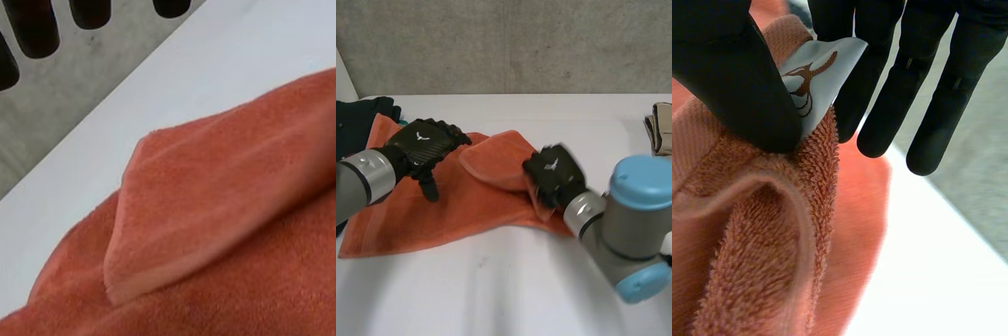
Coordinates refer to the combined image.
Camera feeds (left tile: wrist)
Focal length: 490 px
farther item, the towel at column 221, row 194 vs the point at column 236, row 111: the point at column 236, row 111
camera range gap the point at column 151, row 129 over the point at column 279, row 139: 215 mm
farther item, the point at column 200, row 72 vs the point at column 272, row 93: the point at column 200, row 72
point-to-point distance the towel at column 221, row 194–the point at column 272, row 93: 116 mm
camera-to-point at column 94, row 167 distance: 573 mm
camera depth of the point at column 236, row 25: 676 mm
